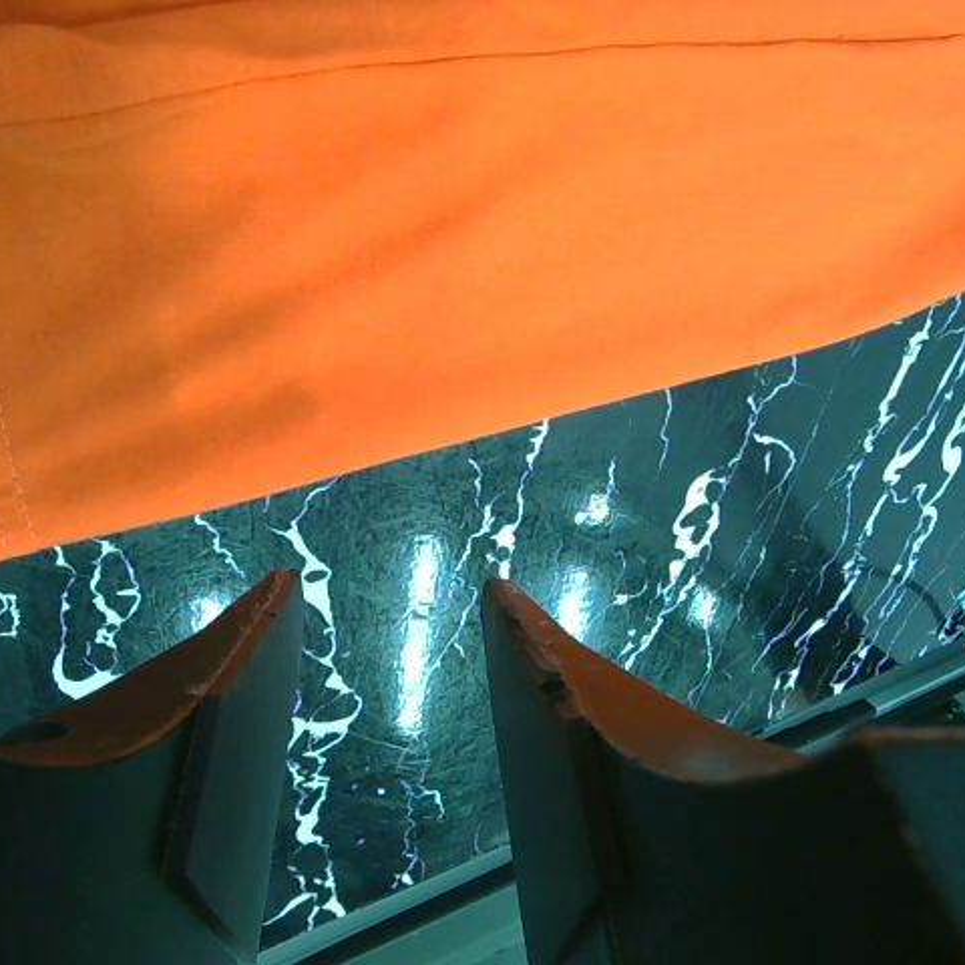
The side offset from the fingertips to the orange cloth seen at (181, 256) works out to 42 millimeters left.
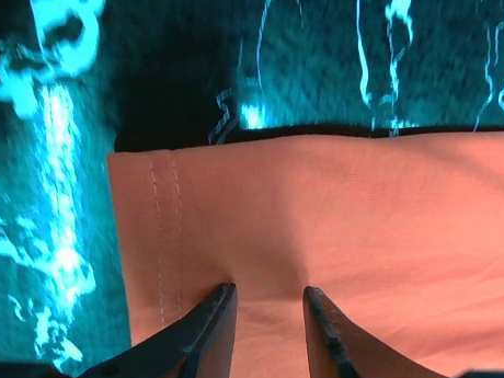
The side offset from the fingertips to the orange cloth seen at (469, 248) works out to 77 millimeters right.
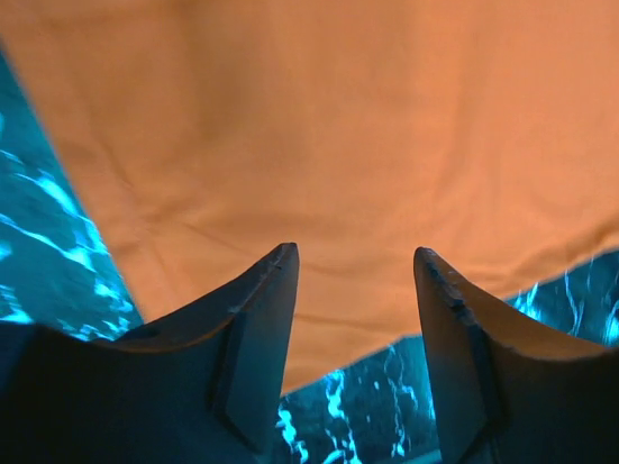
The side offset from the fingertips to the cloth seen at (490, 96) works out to 73 millimeters right.
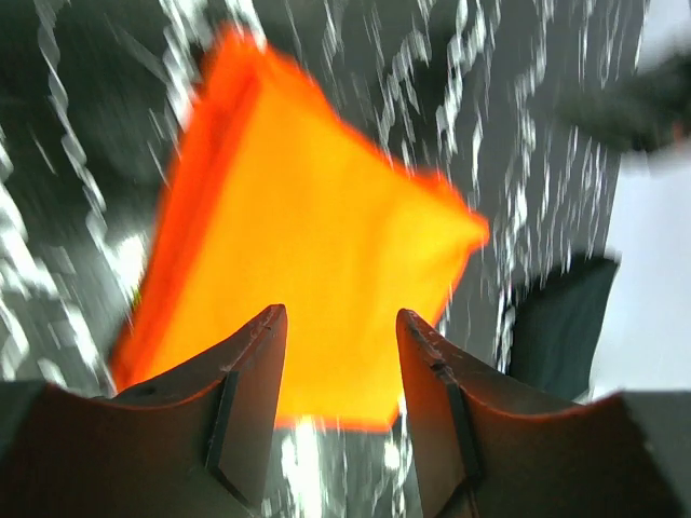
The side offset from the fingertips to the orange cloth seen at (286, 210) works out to 35 millimeters left.
